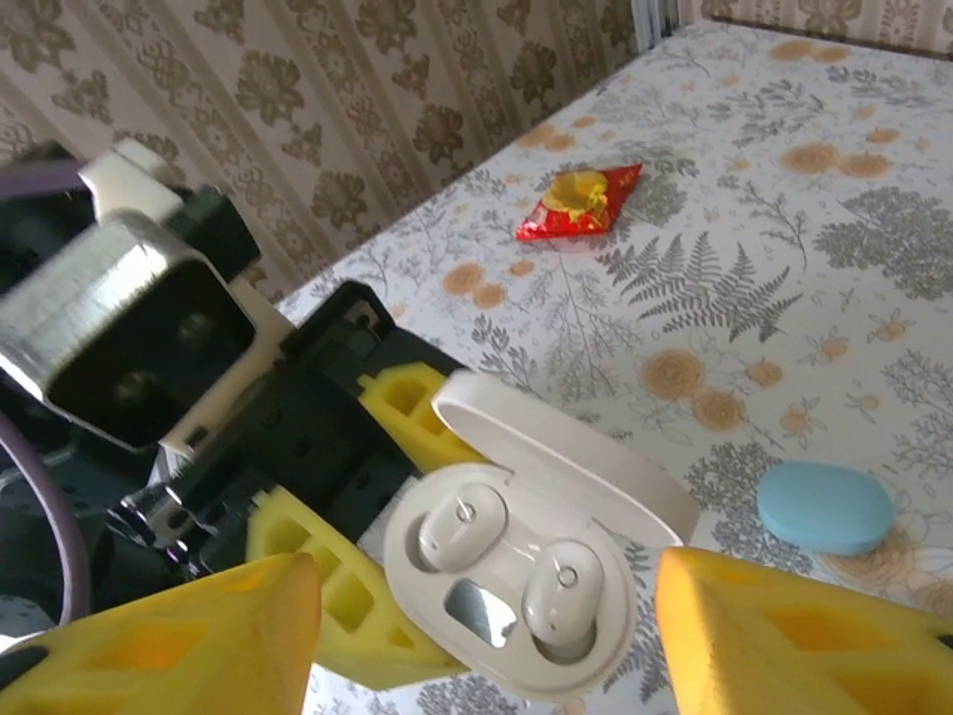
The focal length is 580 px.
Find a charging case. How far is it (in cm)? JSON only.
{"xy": [606, 483], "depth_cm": 10.2}
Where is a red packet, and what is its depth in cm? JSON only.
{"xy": [581, 204], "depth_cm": 50.5}
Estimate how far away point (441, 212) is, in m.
0.611
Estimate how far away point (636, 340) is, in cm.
41.9
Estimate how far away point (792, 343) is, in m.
0.374
